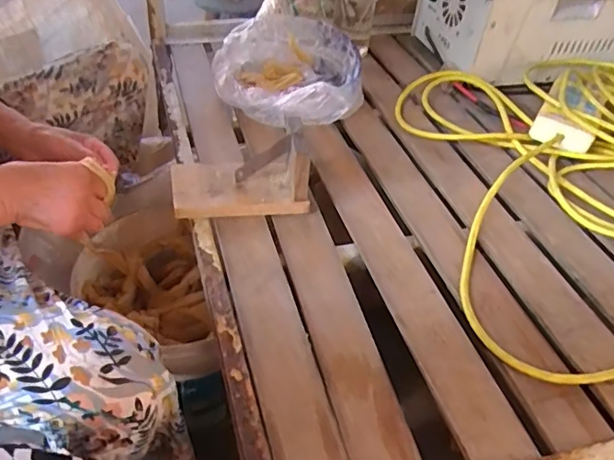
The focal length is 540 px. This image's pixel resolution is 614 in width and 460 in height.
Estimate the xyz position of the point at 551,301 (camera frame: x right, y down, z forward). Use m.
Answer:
(0.256, 0.076, 0.583)

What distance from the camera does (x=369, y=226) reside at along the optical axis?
0.64 meters

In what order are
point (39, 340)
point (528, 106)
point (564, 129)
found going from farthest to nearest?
point (528, 106)
point (564, 129)
point (39, 340)

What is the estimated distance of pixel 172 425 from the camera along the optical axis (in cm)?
46.7

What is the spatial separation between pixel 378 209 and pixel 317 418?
28.2 cm

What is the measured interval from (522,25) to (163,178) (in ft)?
2.01

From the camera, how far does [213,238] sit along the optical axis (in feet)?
1.98

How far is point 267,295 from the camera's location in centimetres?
54.8

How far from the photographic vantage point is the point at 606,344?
0.54 m

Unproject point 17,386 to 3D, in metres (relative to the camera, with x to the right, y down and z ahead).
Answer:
(-0.215, 0.116, 0.385)

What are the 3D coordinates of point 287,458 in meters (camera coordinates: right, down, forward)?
(-0.016, 0.185, 0.430)

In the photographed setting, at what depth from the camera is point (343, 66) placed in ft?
2.98

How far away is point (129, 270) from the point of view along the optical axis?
2.285 feet

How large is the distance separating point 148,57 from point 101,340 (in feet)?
2.40

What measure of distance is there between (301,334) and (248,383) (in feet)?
0.22

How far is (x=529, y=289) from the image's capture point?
23.32 inches

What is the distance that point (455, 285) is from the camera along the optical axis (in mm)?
582

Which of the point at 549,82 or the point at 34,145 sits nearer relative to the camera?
the point at 34,145

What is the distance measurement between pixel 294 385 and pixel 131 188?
0.54m

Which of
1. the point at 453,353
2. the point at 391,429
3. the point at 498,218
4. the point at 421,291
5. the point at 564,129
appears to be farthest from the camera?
the point at 564,129

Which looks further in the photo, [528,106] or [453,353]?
[528,106]

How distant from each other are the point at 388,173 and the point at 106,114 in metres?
0.40

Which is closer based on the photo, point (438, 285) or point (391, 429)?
point (391, 429)
